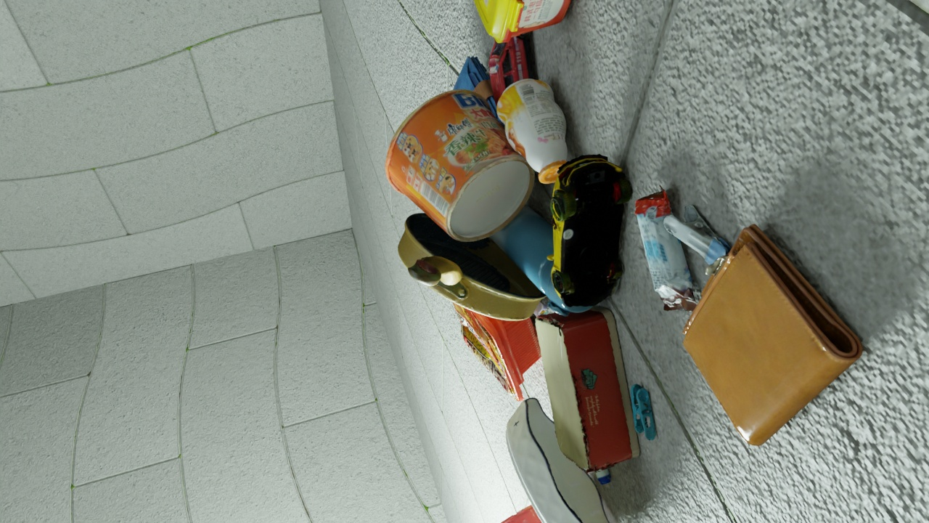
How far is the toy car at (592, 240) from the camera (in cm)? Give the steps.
Edges: (595, 155), (578, 307)
Physical span across the view ≈ 14.4 cm
Apparent span = sqrt((595 - 578)^2 + (307 - 155)^2) = 153 px
Focal length ≈ 670 px
Distance from the camera = focal length * physical span / apparent span = 670 * 14.4 / 153 = 63.1 cm
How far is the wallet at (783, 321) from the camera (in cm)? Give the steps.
Edges: (708, 279), (814, 398)
Physical span across the view ≈ 10.9 cm
Apparent span = sqrt((814 - 708)^2 + (398 - 279)^2) = 159 px
Distance from the camera = focal length * physical span / apparent span = 670 * 10.9 / 159 = 45.9 cm
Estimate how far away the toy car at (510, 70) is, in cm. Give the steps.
Edges: (495, 42), (495, 101)
Physical span across the view ≈ 6.6 cm
Apparent span = 101 - 42 = 59 px
Distance from the camera = focal length * physical span / apparent span = 670 * 6.6 / 59 = 74.9 cm
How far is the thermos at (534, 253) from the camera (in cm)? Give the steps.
Edges: (512, 220), (590, 308)
Physical span across the view ≈ 13.6 cm
Apparent span = sqrt((590 - 512)^2 + (308 - 220)^2) = 118 px
Distance from the camera = focal length * physical span / apparent span = 670 * 13.6 / 118 = 77.2 cm
